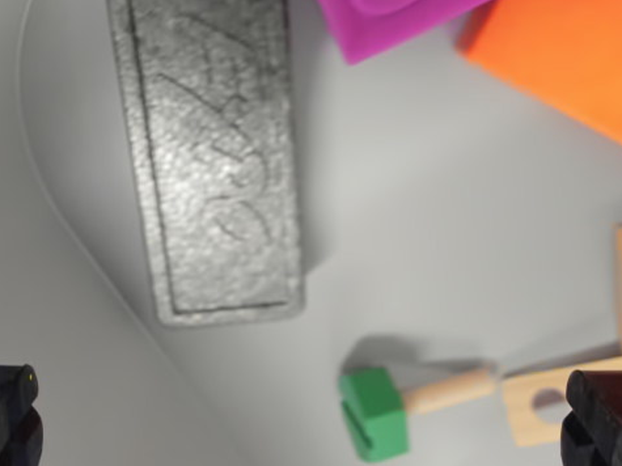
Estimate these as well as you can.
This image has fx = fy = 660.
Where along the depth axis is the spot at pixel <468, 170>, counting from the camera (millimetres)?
237 millimetres
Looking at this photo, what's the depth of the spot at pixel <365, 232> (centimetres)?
24.5 centimetres
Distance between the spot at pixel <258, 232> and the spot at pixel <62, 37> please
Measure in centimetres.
8.8 centimetres
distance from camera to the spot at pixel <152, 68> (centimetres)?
19.9 centimetres
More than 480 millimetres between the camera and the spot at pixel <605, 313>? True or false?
False
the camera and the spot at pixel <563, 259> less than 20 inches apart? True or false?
True
